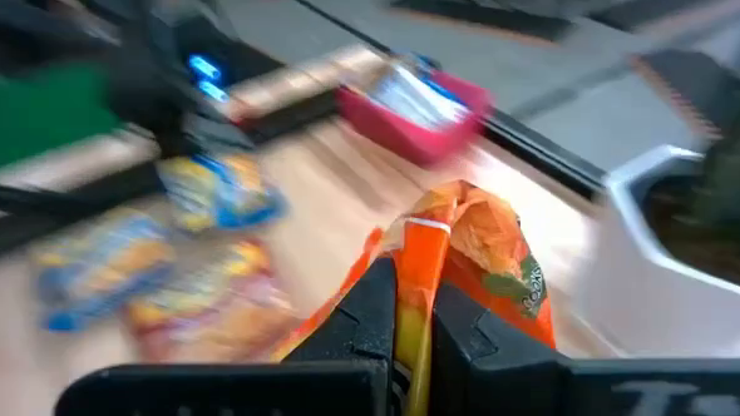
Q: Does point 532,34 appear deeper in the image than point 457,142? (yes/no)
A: Yes
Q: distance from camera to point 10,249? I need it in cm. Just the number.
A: 45.8
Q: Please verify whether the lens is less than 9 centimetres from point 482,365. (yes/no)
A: Yes
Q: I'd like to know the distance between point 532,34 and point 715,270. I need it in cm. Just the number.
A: 285.3
